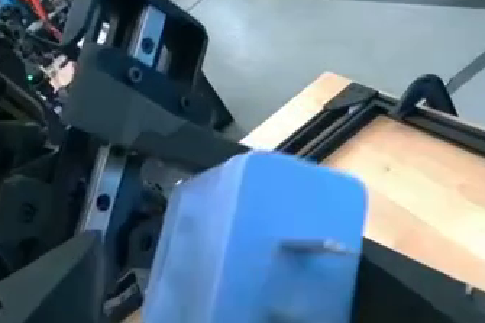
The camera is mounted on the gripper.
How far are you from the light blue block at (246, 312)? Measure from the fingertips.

2.8 cm.

